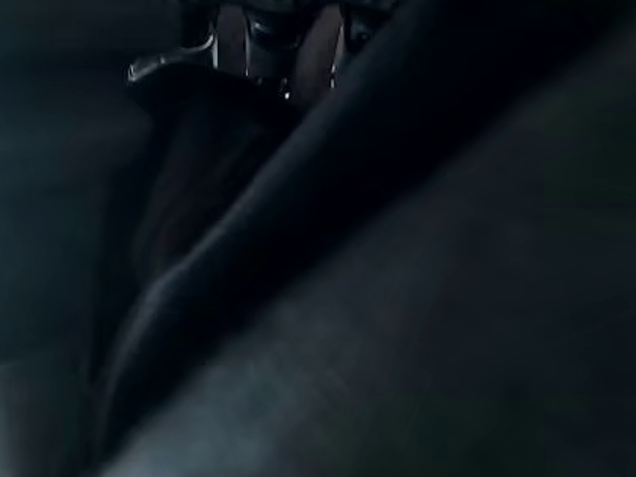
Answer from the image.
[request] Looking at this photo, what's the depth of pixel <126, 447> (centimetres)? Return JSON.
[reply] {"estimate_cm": 7.7}
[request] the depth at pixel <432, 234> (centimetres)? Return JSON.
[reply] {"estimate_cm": 8.4}
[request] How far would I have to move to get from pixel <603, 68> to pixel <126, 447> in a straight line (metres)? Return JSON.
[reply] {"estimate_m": 0.107}
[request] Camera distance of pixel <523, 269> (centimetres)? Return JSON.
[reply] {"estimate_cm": 7.7}
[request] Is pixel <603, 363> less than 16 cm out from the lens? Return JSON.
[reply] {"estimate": true}
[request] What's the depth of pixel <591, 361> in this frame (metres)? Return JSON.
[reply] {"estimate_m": 0.069}
